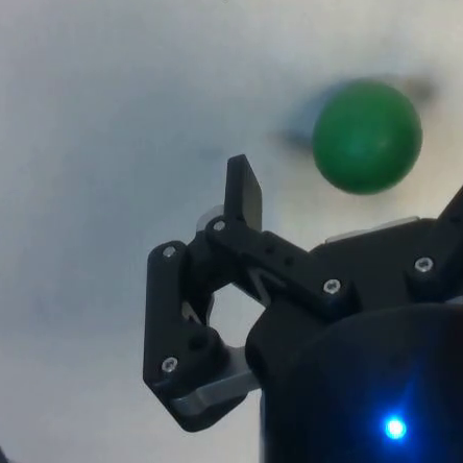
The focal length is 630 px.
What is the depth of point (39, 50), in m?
0.25
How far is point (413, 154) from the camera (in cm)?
24.2
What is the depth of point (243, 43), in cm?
24.5
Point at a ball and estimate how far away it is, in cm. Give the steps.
Pixel: (367, 138)
Edge pixels: (342, 189), (392, 88)
Size in pixels = sqrt((392 - 342)^2 + (189 - 88)^2) = 113 px
Physical size: about 4.3 cm
Distance from the camera = focal length * physical size / size in pixels = 630 * 4.3 / 113 = 24.0 cm
